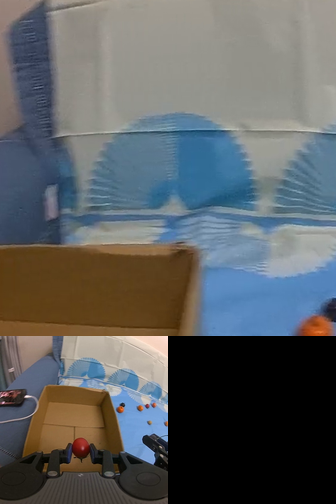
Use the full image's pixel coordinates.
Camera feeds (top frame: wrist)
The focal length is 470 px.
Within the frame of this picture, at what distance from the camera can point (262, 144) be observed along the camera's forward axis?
2.292 ft

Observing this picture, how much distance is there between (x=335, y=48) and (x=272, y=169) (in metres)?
0.209

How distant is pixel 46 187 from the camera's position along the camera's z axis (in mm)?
738

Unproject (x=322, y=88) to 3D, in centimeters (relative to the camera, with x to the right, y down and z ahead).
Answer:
(22.5, -12.4, 66.6)

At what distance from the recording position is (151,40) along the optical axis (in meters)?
0.717

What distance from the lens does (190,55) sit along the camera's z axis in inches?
27.77

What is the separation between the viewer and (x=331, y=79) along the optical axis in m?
0.661

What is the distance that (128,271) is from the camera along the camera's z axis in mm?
468

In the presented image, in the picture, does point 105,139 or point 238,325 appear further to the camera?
point 105,139

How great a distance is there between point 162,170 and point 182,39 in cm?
20.8

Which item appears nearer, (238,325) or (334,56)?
(238,325)

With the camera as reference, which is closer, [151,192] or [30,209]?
[30,209]

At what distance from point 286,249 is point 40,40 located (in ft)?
1.707

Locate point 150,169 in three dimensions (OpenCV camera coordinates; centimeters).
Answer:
(-2.8, 0.3, 74.3)

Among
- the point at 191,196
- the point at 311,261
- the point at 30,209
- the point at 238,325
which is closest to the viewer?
the point at 238,325

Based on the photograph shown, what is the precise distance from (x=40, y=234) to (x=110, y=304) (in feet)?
0.849

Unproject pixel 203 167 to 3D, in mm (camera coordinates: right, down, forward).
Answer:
(55, -2, 726)

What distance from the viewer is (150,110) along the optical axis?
0.731 meters

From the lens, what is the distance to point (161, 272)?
46.1 cm

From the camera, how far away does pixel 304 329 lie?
467 millimetres

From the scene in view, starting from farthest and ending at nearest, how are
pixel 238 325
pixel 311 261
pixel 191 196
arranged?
1. pixel 191 196
2. pixel 311 261
3. pixel 238 325

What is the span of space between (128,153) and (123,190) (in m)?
0.062

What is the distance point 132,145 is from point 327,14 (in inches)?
14.34
